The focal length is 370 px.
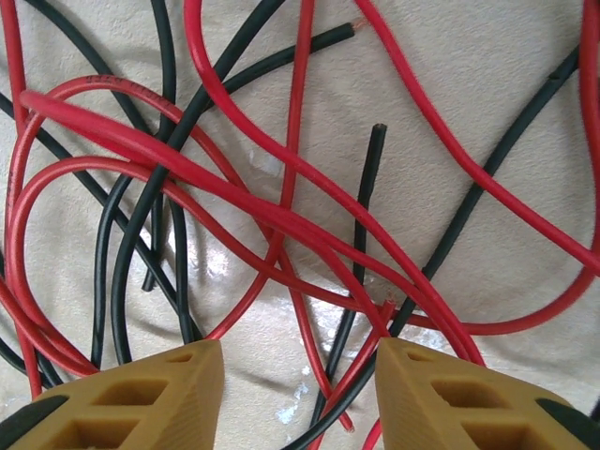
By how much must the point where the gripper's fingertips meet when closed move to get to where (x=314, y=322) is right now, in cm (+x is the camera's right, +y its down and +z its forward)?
(0.4, -0.4, 1.9)

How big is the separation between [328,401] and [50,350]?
84mm

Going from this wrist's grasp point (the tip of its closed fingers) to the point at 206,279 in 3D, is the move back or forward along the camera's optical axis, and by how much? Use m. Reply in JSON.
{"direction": "forward", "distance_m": 0.019}

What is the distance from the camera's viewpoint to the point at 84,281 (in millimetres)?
120

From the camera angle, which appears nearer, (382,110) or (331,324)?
(382,110)

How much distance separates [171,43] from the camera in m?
0.089

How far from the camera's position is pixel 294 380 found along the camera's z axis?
121 millimetres

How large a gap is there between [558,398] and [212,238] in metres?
0.087

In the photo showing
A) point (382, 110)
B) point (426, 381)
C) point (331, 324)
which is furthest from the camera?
point (331, 324)

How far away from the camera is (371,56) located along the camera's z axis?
88mm

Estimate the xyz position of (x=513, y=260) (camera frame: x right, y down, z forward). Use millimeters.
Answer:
(58, 10, 98)

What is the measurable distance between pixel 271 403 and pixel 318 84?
0.336 ft

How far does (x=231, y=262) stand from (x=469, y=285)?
68 mm

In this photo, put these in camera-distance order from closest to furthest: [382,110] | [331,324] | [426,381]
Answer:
[426,381] → [382,110] → [331,324]

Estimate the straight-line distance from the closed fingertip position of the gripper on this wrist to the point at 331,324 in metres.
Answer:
0.021

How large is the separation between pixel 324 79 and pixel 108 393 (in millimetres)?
82

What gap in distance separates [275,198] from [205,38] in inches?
1.72

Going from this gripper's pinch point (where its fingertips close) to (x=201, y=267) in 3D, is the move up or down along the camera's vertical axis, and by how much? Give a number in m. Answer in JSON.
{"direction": "up", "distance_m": 0.020}

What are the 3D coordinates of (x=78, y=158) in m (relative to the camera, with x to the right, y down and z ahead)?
(-0.053, -0.016, 0.089)

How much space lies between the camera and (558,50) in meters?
0.082

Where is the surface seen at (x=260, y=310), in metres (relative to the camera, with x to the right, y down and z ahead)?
(-0.012, 0.027, 0.114)

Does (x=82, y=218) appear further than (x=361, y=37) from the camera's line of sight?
Yes

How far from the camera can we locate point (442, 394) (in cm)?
7.3

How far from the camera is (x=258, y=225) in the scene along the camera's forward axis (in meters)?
0.104

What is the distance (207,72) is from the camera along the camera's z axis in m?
0.079

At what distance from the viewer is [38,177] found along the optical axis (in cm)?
9.0
